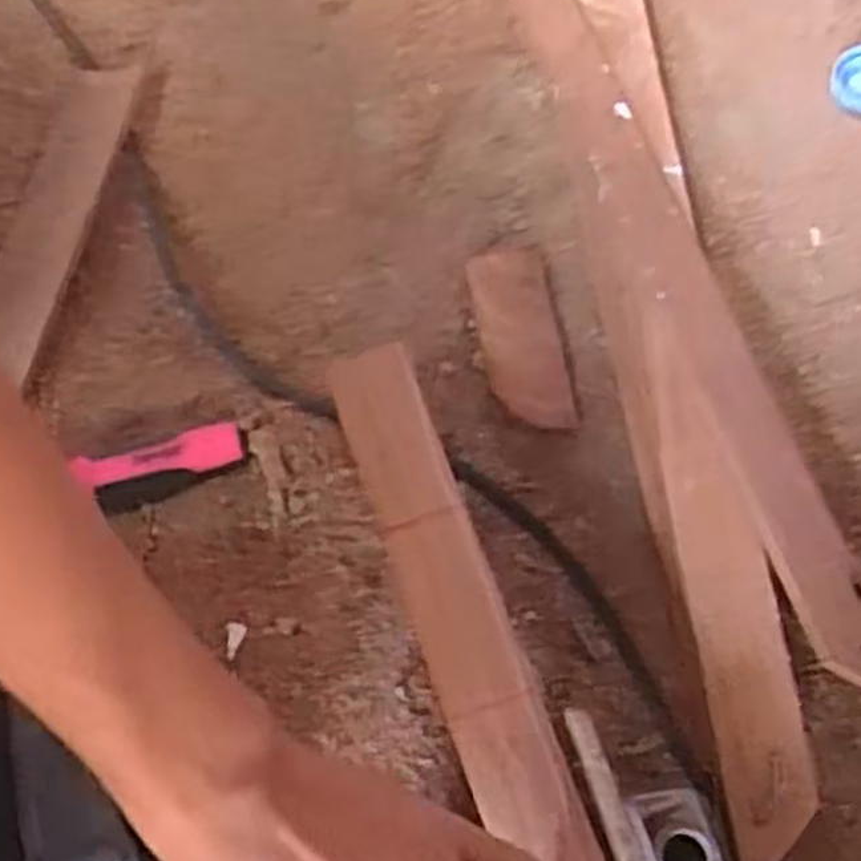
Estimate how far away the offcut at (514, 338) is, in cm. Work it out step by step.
Edge pixels: (501, 246), (541, 431)
True size ~ 8.9 cm
Size in pixels = sqrt((541 - 501)**2 + (431 - 246)**2) = 189 px
Focal length ~ 1040 px
Depth = focal length * true size / size in pixels = 1040 * 8.9 / 189 = 49.0 cm
